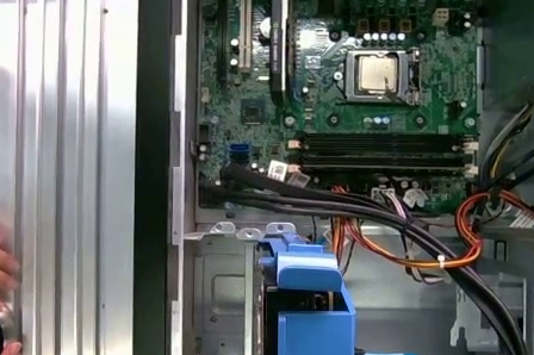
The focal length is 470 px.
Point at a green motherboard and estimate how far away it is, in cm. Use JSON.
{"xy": [337, 45], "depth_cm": 41.2}
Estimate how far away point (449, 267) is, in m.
0.330
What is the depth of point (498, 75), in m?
0.386
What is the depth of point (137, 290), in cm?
26.1
